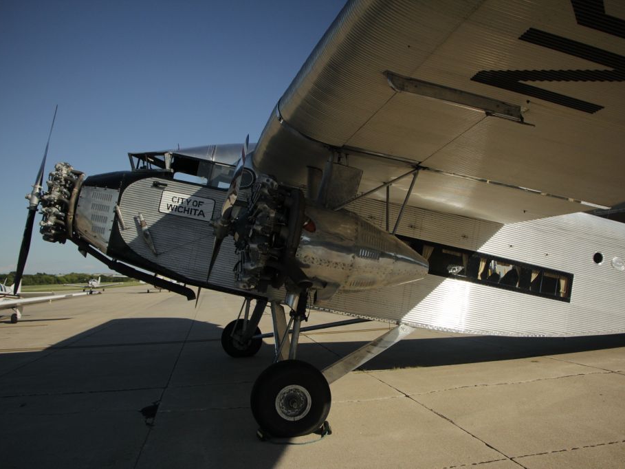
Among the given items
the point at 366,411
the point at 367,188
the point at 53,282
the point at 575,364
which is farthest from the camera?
the point at 53,282

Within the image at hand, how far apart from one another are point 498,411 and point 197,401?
3.66 metres

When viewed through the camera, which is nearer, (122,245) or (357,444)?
(357,444)

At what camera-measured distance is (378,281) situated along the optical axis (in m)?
4.55

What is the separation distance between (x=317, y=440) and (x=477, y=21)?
373 cm

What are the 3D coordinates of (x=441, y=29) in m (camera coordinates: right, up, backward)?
(0.81, 1.28, -2.39)

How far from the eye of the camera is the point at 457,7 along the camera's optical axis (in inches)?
87.3

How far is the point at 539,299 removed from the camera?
6.59 m

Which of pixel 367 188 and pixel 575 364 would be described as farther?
pixel 575 364

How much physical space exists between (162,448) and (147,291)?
139ft

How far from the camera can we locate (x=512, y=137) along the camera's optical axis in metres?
3.64

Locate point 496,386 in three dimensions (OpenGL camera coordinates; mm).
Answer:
(2693, -2223, -5584)

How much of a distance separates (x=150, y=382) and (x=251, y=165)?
11.6 ft

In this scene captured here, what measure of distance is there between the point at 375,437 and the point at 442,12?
366cm

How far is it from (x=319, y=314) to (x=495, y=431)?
1246cm

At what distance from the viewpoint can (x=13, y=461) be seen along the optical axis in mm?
3333

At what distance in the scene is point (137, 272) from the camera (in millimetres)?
5180

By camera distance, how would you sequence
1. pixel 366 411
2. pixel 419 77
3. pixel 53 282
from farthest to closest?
pixel 53 282 → pixel 366 411 → pixel 419 77

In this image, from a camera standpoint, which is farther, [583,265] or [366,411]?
[583,265]

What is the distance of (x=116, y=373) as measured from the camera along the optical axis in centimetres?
637

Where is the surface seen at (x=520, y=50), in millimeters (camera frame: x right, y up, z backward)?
(1368, 1207, -2506)

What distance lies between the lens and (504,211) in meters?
5.77

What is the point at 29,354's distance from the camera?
816cm
